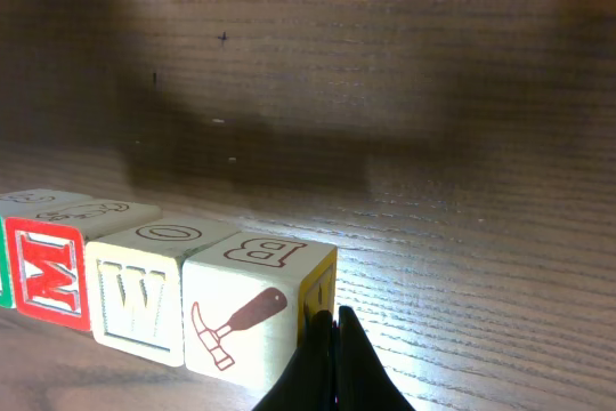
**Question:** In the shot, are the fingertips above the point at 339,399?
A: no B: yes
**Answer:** B

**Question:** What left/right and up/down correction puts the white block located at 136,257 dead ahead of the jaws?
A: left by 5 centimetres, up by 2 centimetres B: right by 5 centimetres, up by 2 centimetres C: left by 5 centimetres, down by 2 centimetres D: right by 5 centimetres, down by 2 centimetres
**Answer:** A

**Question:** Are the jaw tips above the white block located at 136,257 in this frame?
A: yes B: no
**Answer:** B

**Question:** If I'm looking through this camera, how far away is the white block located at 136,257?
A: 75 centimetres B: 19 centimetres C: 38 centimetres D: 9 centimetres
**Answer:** D

